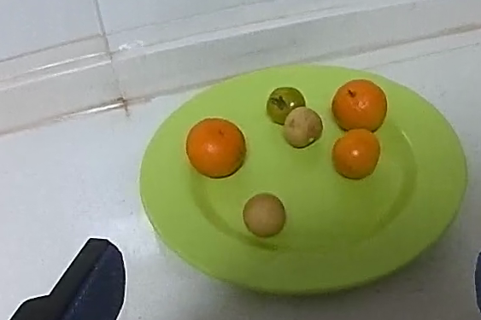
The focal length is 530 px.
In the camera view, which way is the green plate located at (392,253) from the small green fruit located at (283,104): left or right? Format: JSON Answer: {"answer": "right"}
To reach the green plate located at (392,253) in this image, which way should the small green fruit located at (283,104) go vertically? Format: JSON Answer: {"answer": "down"}
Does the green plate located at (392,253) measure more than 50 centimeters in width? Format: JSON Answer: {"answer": false}
